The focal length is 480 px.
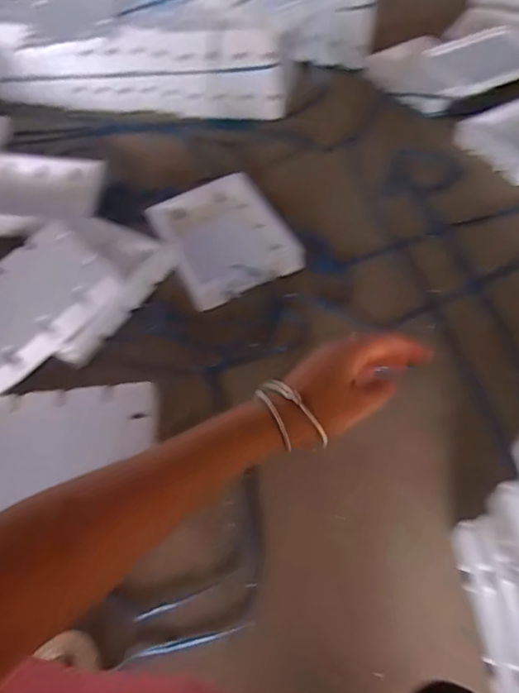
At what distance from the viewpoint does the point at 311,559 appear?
0.807 m

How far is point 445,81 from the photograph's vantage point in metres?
1.420

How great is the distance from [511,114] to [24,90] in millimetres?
1426

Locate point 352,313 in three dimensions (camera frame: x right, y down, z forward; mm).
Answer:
(205, -74, 1063)

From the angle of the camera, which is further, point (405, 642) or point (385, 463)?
point (385, 463)

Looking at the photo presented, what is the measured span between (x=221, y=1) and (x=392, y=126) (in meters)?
0.579

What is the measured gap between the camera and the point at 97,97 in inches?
60.14

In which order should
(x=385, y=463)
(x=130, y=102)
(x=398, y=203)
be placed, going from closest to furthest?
(x=385, y=463), (x=398, y=203), (x=130, y=102)

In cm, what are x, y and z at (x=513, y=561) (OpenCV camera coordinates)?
(31.7, 26.9, 60.2)

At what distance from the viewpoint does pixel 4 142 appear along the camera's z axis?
4.974ft

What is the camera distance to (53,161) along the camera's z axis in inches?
52.36

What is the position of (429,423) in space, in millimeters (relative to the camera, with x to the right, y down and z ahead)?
(293, 133, 831)

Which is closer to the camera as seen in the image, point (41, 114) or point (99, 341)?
point (99, 341)

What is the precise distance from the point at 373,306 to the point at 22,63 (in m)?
1.256

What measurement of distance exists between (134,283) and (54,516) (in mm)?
821

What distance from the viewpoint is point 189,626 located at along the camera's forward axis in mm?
741

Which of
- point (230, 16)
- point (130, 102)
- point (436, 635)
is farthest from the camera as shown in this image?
point (130, 102)

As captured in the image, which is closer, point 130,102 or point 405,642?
point 405,642

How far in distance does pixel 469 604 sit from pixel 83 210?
123.1 cm

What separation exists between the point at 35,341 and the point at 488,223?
1001 mm

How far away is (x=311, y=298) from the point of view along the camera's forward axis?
107.5 centimetres

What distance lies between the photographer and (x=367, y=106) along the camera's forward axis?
1.476 meters

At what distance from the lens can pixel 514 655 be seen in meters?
0.616
